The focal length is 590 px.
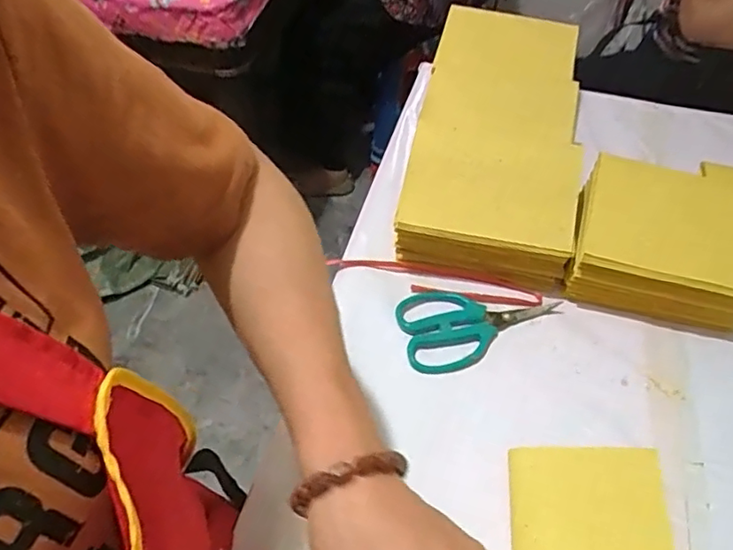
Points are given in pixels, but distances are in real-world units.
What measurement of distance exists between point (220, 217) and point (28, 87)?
106mm

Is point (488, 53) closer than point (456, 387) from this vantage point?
No

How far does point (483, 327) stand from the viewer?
1.774ft

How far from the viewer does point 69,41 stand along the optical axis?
0.709 ft

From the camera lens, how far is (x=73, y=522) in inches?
7.33

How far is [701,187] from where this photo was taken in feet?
1.75

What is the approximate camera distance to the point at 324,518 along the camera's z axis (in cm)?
23.6

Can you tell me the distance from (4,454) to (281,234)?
0.18 m

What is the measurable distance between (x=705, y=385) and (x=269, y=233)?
1.342ft

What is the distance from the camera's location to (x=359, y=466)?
24.5 cm

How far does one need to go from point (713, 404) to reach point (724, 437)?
0.03 m

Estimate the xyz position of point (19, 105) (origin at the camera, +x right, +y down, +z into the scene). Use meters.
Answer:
(-0.114, -0.056, 0.202)

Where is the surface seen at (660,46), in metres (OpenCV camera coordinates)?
(0.532, -0.414, 1.037)

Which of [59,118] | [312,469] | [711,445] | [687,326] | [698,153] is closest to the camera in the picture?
[59,118]

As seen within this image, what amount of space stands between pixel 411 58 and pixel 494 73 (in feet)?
3.58

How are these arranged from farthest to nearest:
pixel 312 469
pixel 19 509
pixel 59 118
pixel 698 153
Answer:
pixel 698 153 → pixel 312 469 → pixel 59 118 → pixel 19 509

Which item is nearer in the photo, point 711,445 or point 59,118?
point 59,118

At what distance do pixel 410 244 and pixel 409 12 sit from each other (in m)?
1.20

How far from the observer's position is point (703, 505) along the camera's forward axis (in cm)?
43.4

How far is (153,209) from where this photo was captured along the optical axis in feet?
0.88

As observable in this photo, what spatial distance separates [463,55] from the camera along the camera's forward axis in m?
0.79

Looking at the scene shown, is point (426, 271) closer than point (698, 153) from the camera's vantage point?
Yes

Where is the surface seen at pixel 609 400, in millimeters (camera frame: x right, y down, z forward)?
(212, 109, 497)
